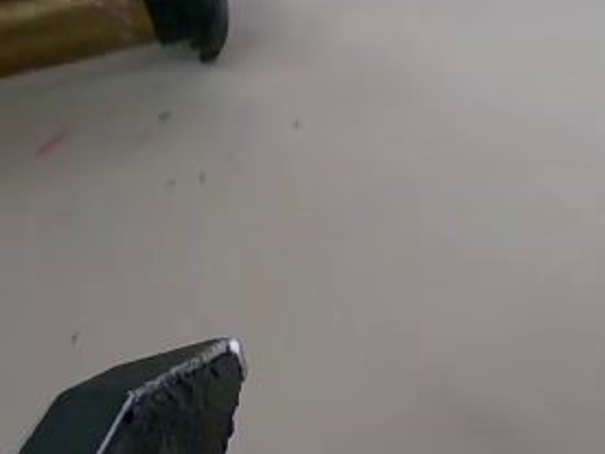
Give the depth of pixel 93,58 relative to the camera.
Somewhere near 287mm.

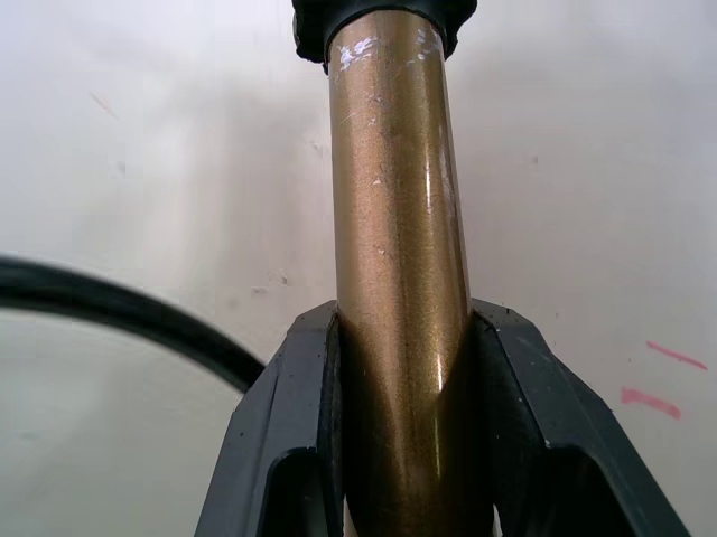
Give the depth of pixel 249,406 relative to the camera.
Somewhere near 64mm.

